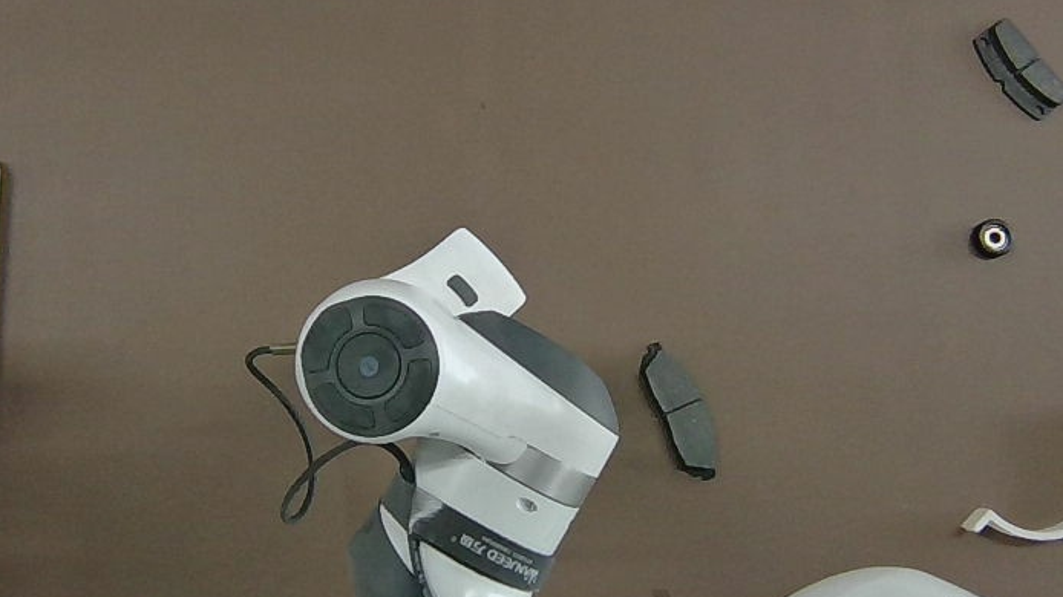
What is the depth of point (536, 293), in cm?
88.4
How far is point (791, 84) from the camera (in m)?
0.905
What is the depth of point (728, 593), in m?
0.853
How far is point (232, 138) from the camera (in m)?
0.895
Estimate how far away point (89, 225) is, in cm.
88.7
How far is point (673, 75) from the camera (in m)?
0.903
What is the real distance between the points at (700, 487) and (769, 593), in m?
0.101
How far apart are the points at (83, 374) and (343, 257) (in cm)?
23.4
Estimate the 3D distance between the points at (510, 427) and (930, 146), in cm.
55.2
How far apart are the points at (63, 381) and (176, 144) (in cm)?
21.9
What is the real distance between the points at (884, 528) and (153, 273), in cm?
64.1
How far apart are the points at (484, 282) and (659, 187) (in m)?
0.287
